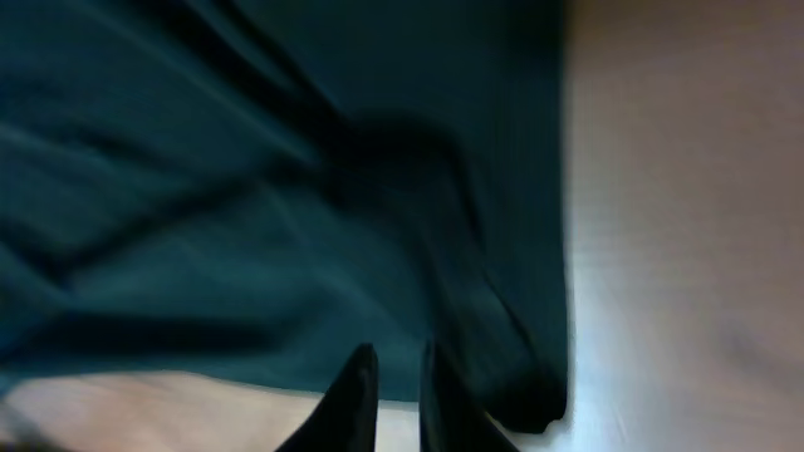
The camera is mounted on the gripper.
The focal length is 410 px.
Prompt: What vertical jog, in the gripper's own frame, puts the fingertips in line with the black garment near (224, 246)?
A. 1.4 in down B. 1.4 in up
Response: A.

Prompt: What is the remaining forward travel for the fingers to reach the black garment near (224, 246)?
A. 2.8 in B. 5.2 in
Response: B.

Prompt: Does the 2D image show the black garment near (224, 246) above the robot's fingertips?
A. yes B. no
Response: A.

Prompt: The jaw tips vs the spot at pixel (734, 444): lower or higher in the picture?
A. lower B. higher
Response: B.

